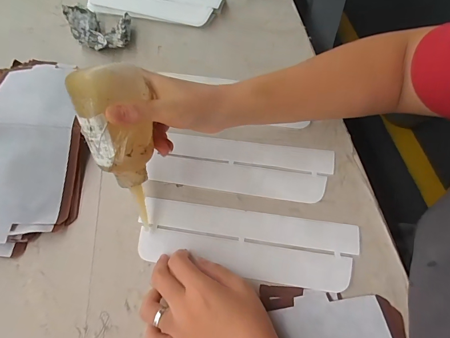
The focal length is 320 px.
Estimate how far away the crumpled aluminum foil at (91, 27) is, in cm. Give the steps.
Edges: (62, 13), (130, 24)
True span ≈ 10.6 cm
Span in pixels = √((130 - 62)² + (24 - 13)²) = 69 px
Distance = focal length · true span / span in pixels = 320 · 10.6 / 69 = 49.2 cm
